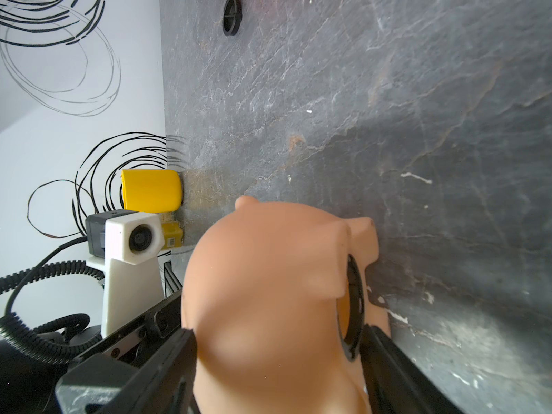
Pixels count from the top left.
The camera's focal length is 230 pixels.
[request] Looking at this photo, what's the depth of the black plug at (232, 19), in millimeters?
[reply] ~253 mm
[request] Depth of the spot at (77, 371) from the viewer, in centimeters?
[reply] ~12.8 cm
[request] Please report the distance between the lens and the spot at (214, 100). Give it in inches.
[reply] ~12.4 in
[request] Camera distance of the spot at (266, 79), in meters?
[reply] ~0.218 m
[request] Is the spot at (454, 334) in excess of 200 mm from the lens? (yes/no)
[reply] no
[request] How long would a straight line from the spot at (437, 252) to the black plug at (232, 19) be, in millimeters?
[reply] ~285 mm
